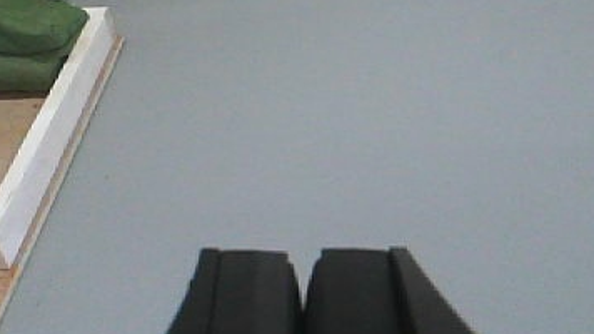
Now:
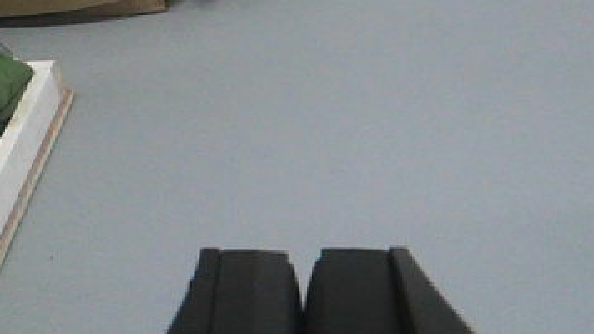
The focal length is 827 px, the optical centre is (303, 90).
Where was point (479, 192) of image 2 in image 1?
[499, 128]
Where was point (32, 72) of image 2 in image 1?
[87, 16]
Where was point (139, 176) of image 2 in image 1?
[184, 110]
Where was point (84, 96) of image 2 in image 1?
[132, 42]
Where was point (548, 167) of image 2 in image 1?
[563, 107]
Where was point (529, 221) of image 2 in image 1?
[544, 152]
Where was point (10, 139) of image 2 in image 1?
[69, 73]
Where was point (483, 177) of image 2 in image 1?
[502, 115]
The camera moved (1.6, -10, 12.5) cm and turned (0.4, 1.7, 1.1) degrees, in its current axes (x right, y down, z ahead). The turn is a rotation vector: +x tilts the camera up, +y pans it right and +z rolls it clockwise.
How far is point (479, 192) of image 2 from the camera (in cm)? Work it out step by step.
Same point in image 1: (499, 128)
Lens distortion: small
With the camera's turn undone = (499, 128) rotated by (-0.4, -1.7, -1.1) degrees = (474, 130)
Parallax in y = 130 - 192 = -62 px
Pixels from centre = 130 - 90 = 40 px
Depth = (focal length * move down - pixels from centre * move ahead) / parallax = (827 * (-10) - 40 * 12.5) / (-62) = (-8270 - 500) / (-62) = -8770 / (-62) = 141.5 cm
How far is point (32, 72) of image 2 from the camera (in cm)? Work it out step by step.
Same point in image 1: (87, 16)
Lens distortion: small
With the camera's turn undone = (87, 16) rotated by (-0.4, -1.7, -1.1) degrees = (59, 26)
Parallax in y = 26 - 72 = -46 px
Pixels from centre = 26 - 90 = -64 px
Depth = (focal length * move down - pixels from centre * move ahead) / parallax = (827 * (-10) - (-64) * 12.5) / (-46) = (-8270 - (-800)) / (-46) = -7470 / (-46) = 162.4 cm
